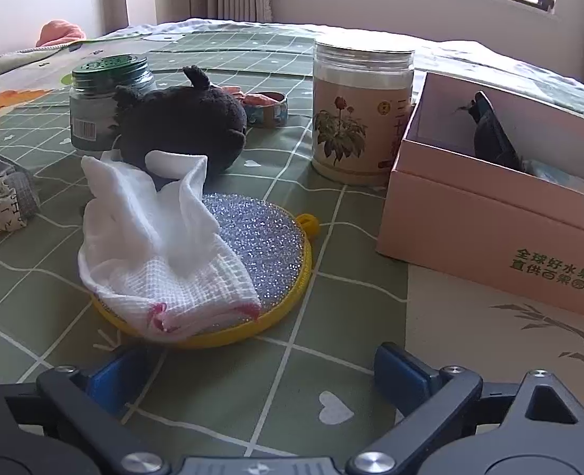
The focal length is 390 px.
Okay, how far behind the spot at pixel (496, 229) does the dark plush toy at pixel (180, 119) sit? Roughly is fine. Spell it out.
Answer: Six centimetres
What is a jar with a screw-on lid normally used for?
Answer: It is normally used for storing food or other small items.
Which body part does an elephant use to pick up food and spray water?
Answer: Its trunk
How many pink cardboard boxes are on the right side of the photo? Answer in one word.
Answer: One
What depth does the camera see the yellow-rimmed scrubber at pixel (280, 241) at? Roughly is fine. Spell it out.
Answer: Nineteen centimetres
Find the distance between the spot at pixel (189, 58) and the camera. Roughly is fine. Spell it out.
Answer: Sixty-seven centimetres
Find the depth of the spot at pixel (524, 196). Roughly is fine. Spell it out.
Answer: Seventeen centimetres
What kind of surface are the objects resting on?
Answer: They are resting on a surface covered with a green cloth patterned with white lines.
